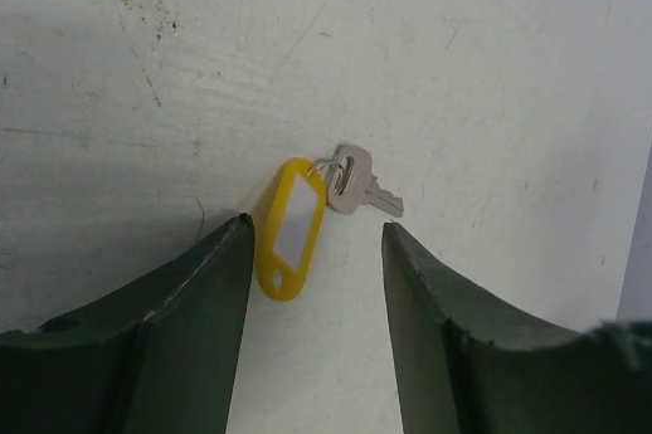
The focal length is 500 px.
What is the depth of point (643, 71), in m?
0.465
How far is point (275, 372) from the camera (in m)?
0.173
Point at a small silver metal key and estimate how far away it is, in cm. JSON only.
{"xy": [354, 186], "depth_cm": 18.3}
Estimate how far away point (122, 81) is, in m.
0.119
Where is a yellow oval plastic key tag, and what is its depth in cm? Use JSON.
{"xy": [287, 243], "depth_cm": 15.0}
